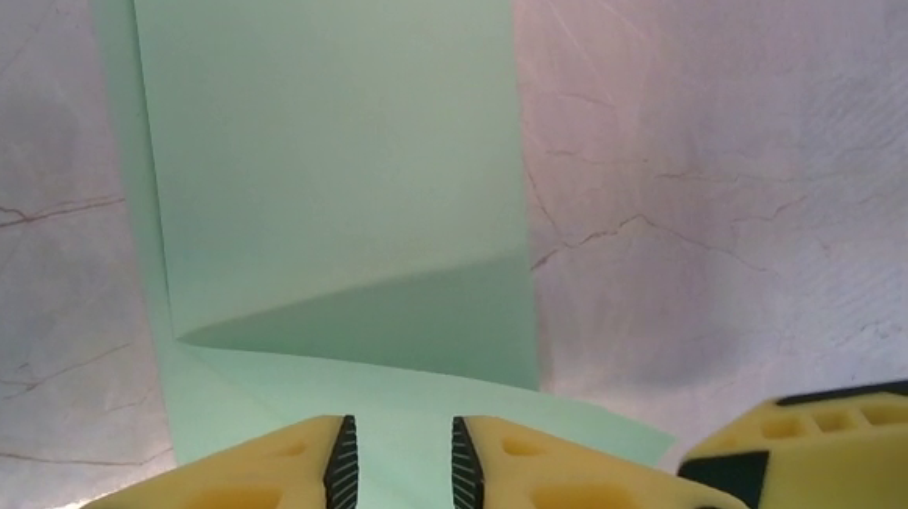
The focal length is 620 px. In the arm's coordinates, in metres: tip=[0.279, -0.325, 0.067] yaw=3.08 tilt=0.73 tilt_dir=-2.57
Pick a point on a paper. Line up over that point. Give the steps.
Paper: pixel (228, 398)
Going straight down, the gripper lands at: (272, 370)
Offset right in the picture ≈ -0.010 m
Offset up in the picture ≈ -0.004 m
Picture right, in the arm's axes = (cos(yaw), sin(yaw)) = (cos(3.08), sin(3.08)) = (-0.998, 0.062)
Picture up, in the arm's axes = (-sin(yaw), cos(yaw)) = (-0.062, -0.998)
Move = offset right × picture right + offset up × picture up = -0.010 × (-0.998, 0.062) + (-0.004) × (-0.062, -0.998) = (0.010, 0.003) m
New position = tip + move = (0.279, -0.325) + (0.010, 0.003) = (0.289, -0.322) m
Distance to move = √(0.010² + 0.003²) = 0.010 m
Lined up to begin with (within 0.02 m)? 0.010 < 0.02, so yes
